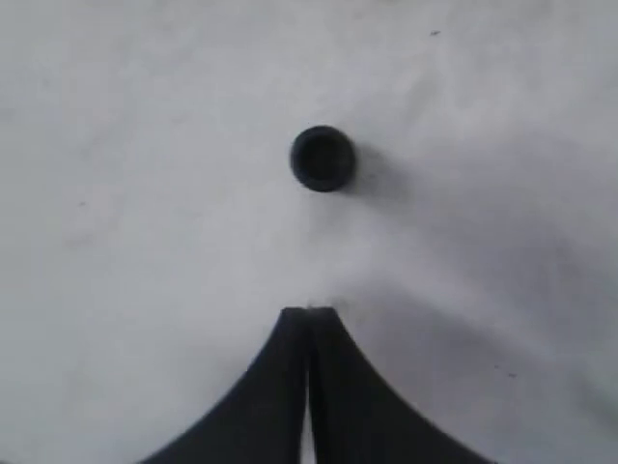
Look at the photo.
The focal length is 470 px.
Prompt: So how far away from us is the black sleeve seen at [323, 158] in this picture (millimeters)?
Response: approx. 129 millimeters

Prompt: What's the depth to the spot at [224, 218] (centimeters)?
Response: approx. 16.0 centimeters

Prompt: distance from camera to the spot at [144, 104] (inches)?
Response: approx. 6.3 inches

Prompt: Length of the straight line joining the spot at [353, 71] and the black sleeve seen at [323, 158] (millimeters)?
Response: approx. 40 millimeters

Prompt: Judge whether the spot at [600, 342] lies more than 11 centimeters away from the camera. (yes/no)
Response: yes

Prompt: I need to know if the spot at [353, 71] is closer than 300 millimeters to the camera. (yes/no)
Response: yes

